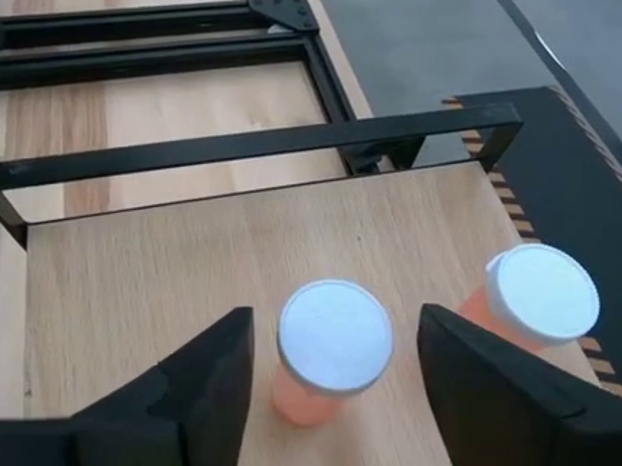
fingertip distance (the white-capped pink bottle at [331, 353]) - 10 millimetres
